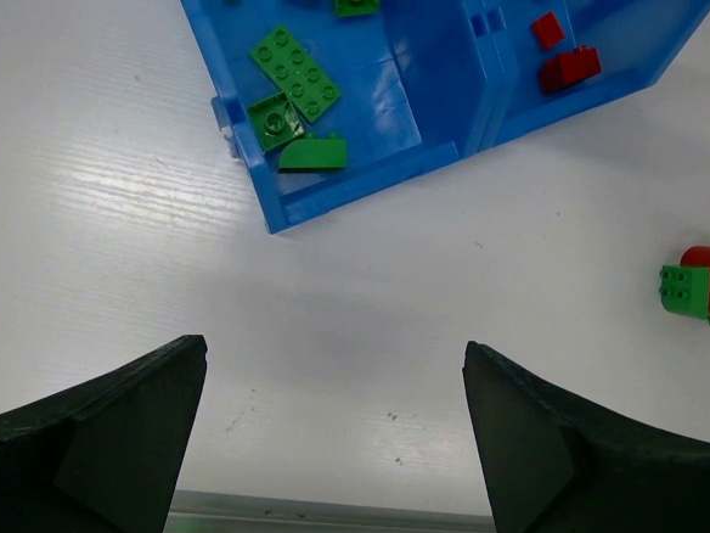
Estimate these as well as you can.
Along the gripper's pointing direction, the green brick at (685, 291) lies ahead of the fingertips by 7.4 in.
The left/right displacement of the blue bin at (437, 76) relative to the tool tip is 2.4 in to the right.
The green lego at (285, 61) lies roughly 10.3 in from the fingertips.
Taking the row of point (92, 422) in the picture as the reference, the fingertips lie above it.
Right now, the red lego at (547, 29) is 13.9 in from the gripper tips.
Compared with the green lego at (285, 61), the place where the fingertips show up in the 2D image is lower.
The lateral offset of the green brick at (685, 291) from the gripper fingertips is 11.7 in to the right.
